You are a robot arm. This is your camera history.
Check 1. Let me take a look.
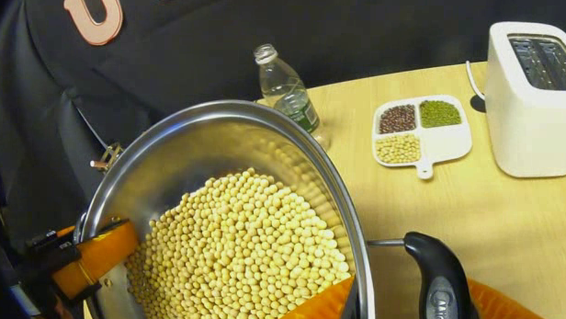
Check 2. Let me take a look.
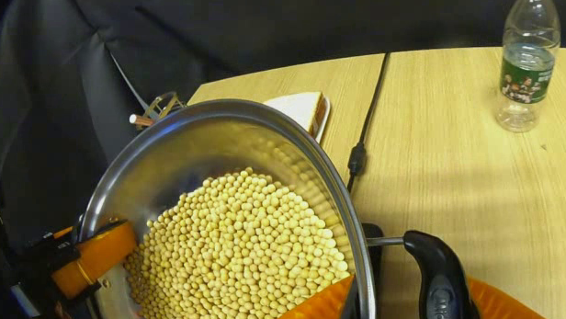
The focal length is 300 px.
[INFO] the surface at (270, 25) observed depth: 0.629 m
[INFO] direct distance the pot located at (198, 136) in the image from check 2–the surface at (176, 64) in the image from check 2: 0.733 m
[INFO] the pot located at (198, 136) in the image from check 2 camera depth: 0.225 m
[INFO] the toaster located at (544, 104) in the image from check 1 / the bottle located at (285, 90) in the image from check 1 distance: 0.318 m
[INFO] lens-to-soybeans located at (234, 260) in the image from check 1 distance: 0.207 m
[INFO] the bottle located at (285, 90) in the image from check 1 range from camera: 0.409 m
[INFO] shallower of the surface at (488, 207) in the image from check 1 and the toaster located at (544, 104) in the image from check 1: The toaster located at (544, 104) in the image from check 1
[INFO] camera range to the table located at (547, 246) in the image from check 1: 0.225 m
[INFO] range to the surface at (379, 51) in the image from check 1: 0.621 m
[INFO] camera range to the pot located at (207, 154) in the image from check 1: 0.239 m
